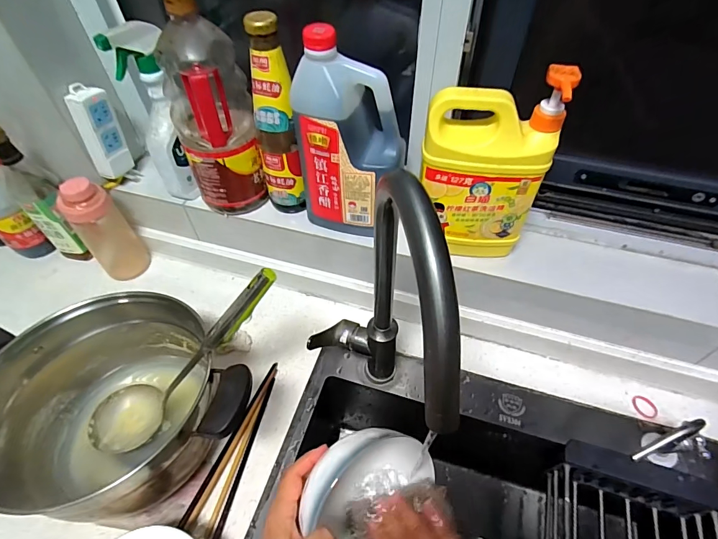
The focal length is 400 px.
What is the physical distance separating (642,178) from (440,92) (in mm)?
349

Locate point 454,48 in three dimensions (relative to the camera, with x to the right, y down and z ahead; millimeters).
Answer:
(108, -249, 446)

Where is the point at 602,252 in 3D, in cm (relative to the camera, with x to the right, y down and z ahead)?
(35.6, -2.5, 57.9)

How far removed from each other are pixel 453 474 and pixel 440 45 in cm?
66.6

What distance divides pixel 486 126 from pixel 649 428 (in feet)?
1.52

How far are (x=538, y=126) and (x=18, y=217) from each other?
0.80 metres

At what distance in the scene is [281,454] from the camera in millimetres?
530

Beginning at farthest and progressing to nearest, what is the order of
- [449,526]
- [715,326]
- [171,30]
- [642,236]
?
[642,236] → [715,326] → [171,30] → [449,526]

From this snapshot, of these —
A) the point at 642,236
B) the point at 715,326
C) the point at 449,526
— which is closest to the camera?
the point at 449,526

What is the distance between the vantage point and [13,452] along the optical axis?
45.0 cm

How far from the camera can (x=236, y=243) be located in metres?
0.70

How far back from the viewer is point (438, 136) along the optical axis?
17.20 inches

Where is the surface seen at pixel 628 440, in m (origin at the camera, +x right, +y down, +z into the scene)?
(0.378, 0.240, 0.557)

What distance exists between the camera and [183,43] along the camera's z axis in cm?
44.4

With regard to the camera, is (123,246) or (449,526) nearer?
(449,526)

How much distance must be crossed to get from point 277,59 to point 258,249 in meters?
0.32

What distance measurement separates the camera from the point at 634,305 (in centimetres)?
53.8

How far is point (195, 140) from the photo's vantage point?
1.715 feet

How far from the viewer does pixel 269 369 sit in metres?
0.59

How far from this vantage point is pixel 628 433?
1.827ft

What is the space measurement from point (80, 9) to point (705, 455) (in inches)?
39.24

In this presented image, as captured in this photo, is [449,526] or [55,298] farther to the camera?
[55,298]

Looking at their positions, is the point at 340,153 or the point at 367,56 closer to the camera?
the point at 340,153
